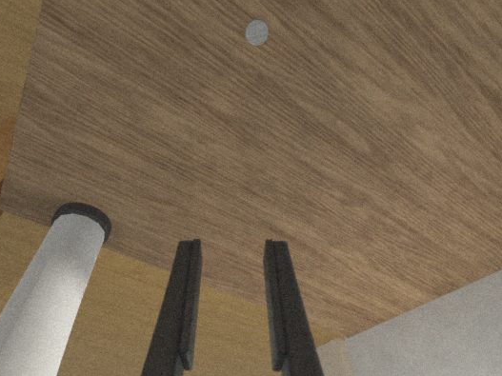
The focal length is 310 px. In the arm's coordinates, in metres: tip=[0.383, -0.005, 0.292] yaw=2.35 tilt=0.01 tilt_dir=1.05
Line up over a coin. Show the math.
Coin: at (256, 32)
Going straight down, the gripper lands at: (232, 25)
Error right in the picture ≈ 0.025 m
Error up in the picture ≈ -0.006 m
Picture right, in the arm's axes = (cos(yaw), sin(yaw)) = (cos(2.35), sin(2.35)) = (-0.703, 0.711)
Picture up, in the arm's axes = (-sin(yaw), cos(yaw)) = (-0.711, -0.703)
Move = error right * picture right + error up * picture up = 0.025 * (-0.703, 0.711) + (-0.006) * (-0.711, -0.703) = (-0.013, 0.022) m
Target = tip + move = (0.383, -0.005) + (-0.013, 0.022) = (0.370, 0.017) m
Length of the move = sqrt((-0.013)^2 + 0.022^2) = 0.026 m
Lined up before moving (within 0.02 m)? 0.026 >= 0.02, so no
